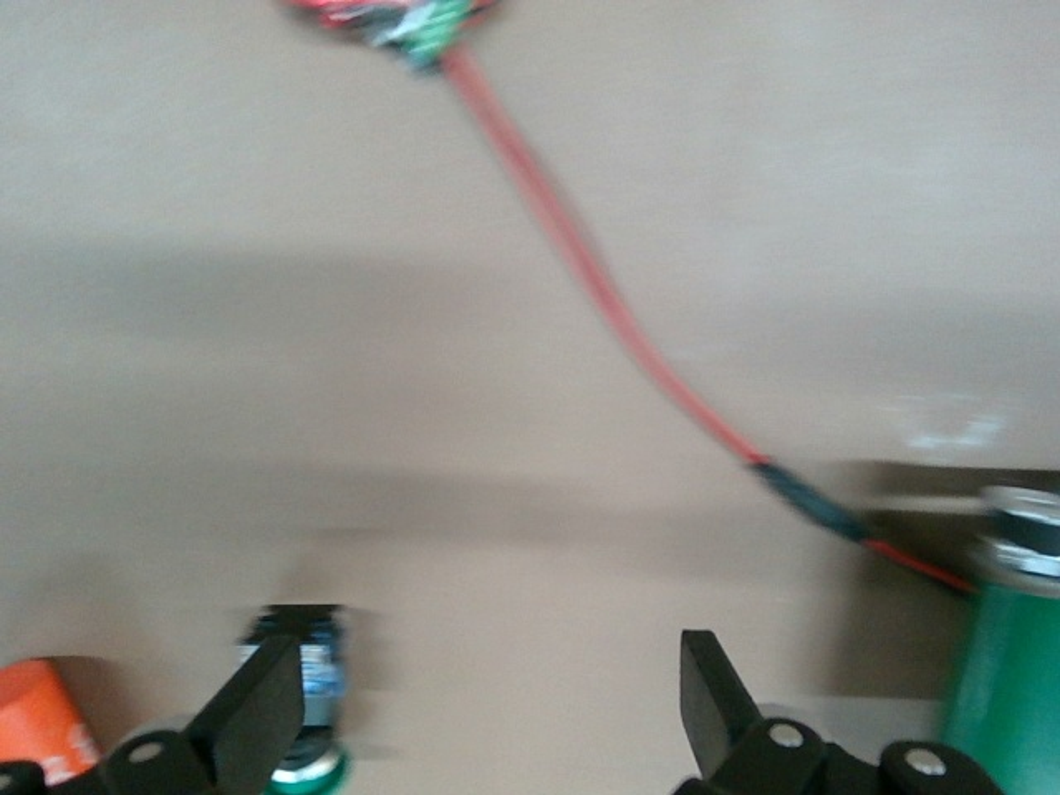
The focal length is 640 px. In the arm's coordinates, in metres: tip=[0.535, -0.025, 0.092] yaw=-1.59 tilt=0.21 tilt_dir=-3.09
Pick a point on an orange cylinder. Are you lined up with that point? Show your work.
Orange cylinder: pixel (42, 727)
Going straight down, the gripper lands at: (505, 482)
Error right in the image ~ -0.188 m
Error up in the image ~ -0.090 m
Image right, in the arm's axes = (cos(yaw), sin(yaw)) = (cos(-1.59), sin(-1.59)) = (-0.019, -1.000)
Image up, in the arm's axes = (-sin(yaw), cos(yaw)) = (1.000, -0.019)
Move = error right * image right + error up * image up = -0.188 * (-0.019, -1.000) + (-0.090) * (1.000, -0.019) = (-0.086, 0.190) m
New position = tip + move = (0.535, -0.025) + (-0.086, 0.190) = (0.449, 0.165) m
Distance to move = sqrt((-0.086)**2 + 0.190**2) = 0.209 m
Lined up (within 0.02 m)? 0.209 >= 0.02, so no
